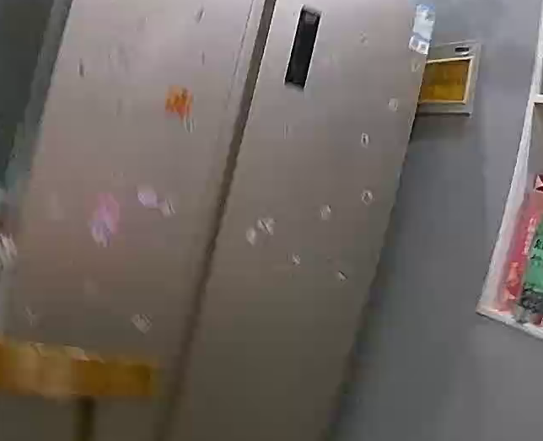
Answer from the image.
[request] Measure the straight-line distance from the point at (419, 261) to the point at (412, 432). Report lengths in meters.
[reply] Close to 0.45 metres.
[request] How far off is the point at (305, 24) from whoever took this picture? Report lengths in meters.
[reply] About 1.51 metres.
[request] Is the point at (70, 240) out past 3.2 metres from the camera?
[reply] Nope.
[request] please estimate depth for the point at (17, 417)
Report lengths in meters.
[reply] It's 1.33 metres away.
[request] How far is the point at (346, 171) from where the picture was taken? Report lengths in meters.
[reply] Close to 1.62 metres.
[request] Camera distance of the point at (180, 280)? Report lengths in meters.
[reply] 1.46 metres or so.
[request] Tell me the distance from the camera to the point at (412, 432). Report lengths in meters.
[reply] The depth is 1.52 metres.
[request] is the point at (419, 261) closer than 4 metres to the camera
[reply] Yep.
